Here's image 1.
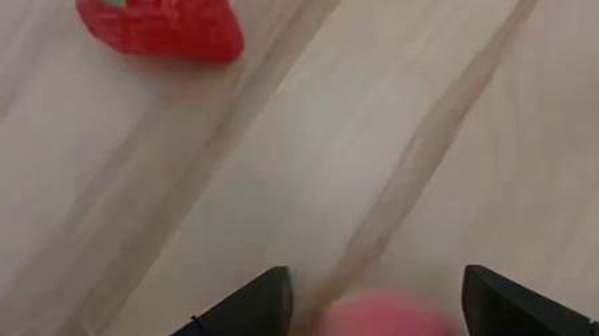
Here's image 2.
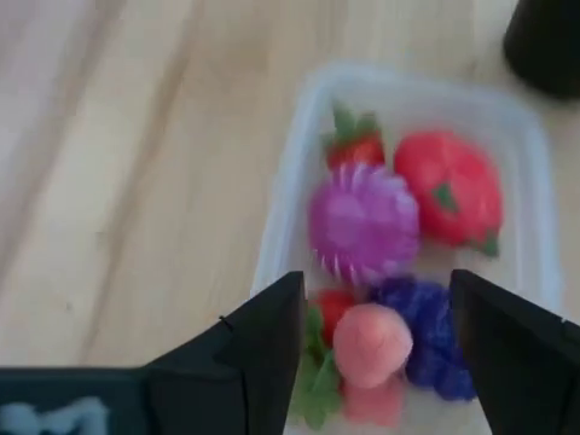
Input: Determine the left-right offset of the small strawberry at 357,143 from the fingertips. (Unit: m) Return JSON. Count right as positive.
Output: {"right_m": -0.001}
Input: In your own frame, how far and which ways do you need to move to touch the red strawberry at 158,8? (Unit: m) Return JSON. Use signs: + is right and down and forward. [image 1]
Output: {"right_m": -0.044, "down_m": -0.063, "forward_m": -0.004}
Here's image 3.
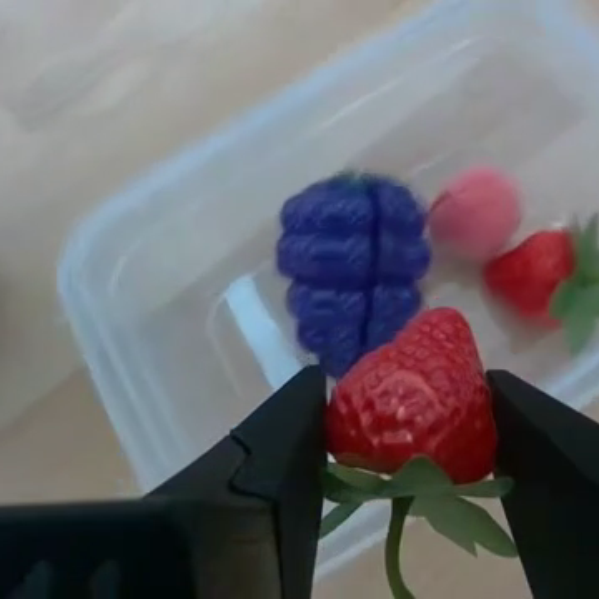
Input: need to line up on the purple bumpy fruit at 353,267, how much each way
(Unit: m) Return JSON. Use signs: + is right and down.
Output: {"right_m": -0.014, "down_m": -0.013}
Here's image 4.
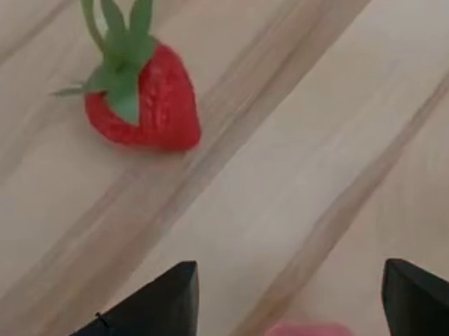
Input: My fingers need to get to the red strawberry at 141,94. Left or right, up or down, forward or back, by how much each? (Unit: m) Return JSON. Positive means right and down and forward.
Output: {"right_m": -0.038, "down_m": -0.040, "forward_m": 0.026}
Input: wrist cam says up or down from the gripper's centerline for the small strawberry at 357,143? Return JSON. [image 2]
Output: {"estimate": "up"}
